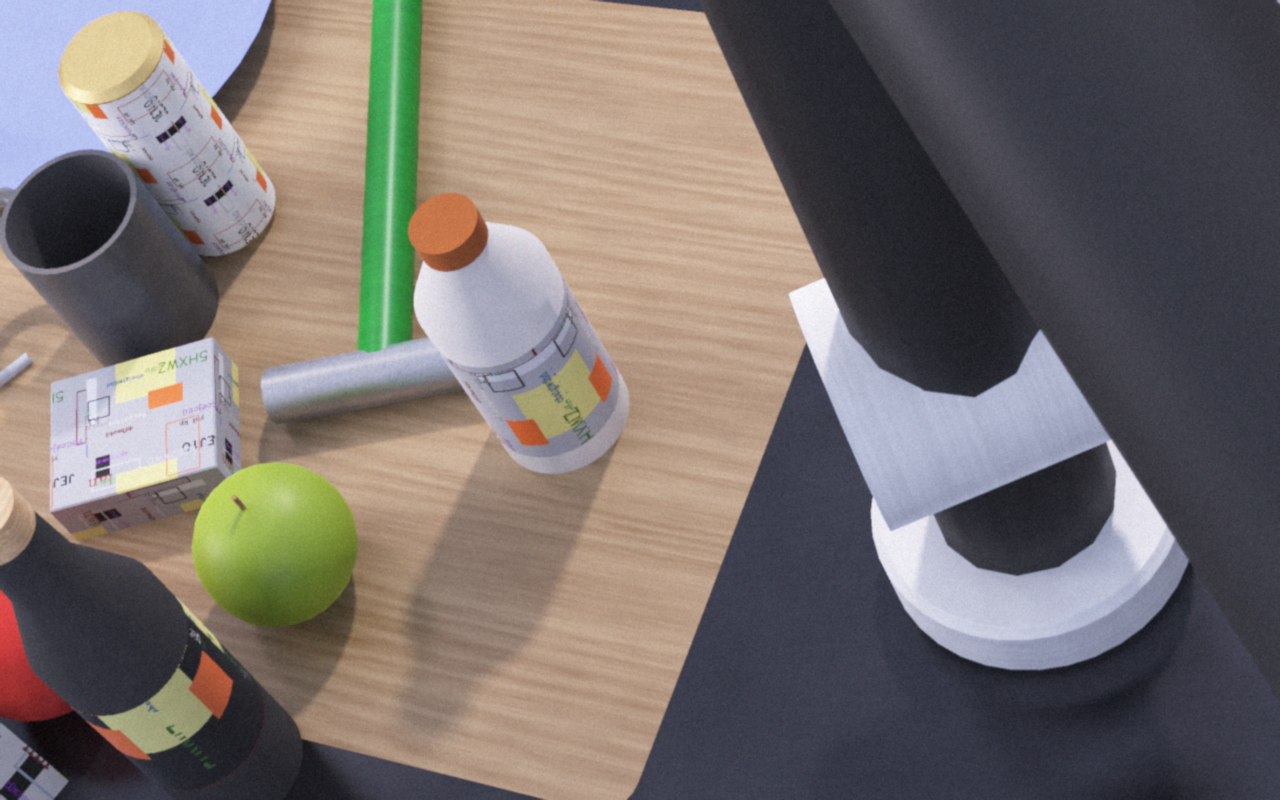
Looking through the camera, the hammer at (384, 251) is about 130 centimeters away.
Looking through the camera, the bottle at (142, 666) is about 108 centimeters away.
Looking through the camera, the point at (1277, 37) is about 53 centimeters away.
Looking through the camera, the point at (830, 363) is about 99 centimeters away.
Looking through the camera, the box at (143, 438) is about 128 centimeters away.
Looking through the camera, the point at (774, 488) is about 119 centimeters away.
